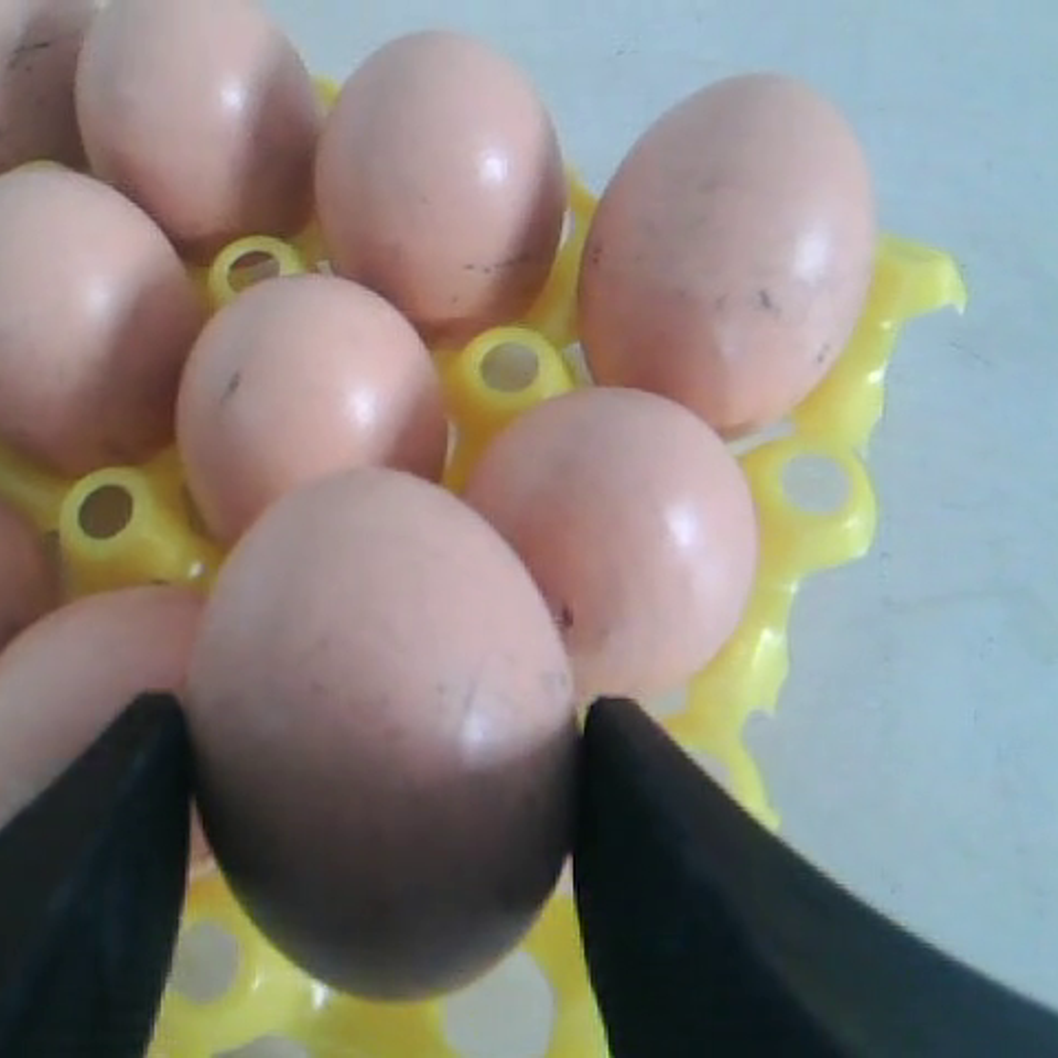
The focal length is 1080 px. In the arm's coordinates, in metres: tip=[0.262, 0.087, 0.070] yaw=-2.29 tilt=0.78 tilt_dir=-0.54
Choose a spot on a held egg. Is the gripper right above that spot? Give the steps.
Held egg: at (382, 640)
Going straight down, the gripper lands at: (387, 772)
Gap right in the image ≈ 0.003 m
Gap up in the image ≈ 0.008 m
Image right, in the arm's axes = (cos(yaw), sin(yaw)) = (cos(-2.29), sin(-2.29)) = (-0.659, -0.752)
Image up, in the arm's axes = (-sin(yaw), cos(yaw)) = (0.752, -0.659)
Move = gap right · image right + gap up · image up = 0.003 · (-0.659, -0.752) + 0.008 · (0.752, -0.659) = (0.004, -0.008) m
Goal = tip + move = (0.262, 0.087) + (0.004, -0.008) = (0.266, 0.079) m
Distance to move = √(0.004² + (-0.008)²) = 0.009 m
Lined up (within 0.02 m)? 0.009 < 0.02, so yes
